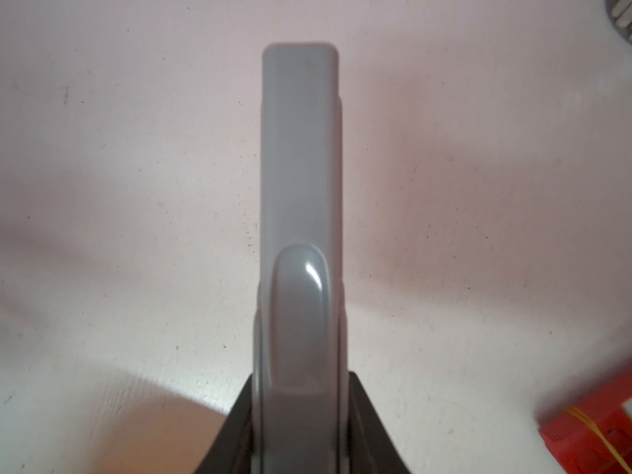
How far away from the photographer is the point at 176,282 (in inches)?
7.70

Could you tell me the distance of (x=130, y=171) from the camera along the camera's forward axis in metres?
0.21

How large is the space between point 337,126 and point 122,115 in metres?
0.23

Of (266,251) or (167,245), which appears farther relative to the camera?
(167,245)

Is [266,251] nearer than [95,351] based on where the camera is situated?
Yes

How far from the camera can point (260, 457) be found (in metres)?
0.07

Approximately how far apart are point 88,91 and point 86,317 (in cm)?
17.8

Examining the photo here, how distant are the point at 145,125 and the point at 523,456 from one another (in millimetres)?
342

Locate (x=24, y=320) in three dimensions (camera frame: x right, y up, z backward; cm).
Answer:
(-23.2, -6.2, -20.3)

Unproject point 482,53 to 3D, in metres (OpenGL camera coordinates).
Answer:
(0.121, 0.125, -0.198)

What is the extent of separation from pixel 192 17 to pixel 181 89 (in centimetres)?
6.2

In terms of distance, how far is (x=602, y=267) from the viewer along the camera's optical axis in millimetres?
174

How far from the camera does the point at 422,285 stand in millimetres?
181

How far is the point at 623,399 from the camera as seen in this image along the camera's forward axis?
0.482 ft

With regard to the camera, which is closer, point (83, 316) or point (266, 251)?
point (266, 251)

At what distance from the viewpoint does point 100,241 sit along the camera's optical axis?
0.20 m

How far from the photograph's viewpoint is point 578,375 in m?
0.17
